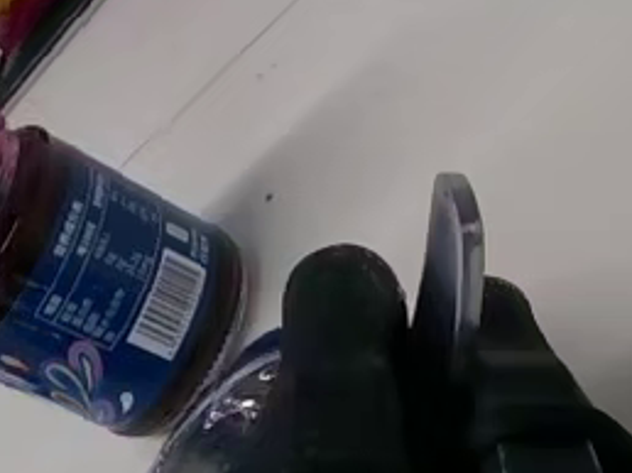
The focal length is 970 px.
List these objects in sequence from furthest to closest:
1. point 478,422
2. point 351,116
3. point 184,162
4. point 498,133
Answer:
point 184,162 → point 351,116 → point 498,133 → point 478,422

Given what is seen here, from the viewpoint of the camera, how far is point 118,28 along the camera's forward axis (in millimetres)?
448

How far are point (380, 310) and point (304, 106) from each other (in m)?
0.191

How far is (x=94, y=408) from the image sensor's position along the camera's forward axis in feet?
0.771

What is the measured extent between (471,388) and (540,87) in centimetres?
14.0

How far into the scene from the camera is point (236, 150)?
290 mm

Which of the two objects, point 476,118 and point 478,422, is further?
point 476,118

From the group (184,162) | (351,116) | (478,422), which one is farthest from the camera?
(184,162)

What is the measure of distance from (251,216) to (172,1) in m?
0.177

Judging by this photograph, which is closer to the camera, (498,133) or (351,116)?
(498,133)

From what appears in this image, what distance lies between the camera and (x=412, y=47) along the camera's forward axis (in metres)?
0.243

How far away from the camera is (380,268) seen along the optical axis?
0.093 metres

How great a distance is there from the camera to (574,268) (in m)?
0.168

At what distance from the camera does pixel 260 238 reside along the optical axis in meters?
0.255

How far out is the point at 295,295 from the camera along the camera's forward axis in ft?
0.302

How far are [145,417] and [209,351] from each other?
0.92 inches

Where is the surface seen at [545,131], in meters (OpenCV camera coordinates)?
(0.046, -0.021, 0.193)

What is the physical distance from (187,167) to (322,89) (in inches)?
2.53

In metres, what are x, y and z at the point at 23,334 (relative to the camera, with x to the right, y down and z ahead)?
(-0.065, 0.022, 0.215)

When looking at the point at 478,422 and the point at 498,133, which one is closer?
the point at 478,422

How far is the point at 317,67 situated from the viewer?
275 millimetres

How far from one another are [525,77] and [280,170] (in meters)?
0.081

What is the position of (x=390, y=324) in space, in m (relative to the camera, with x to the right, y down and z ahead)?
(0.006, 0.008, 0.083)
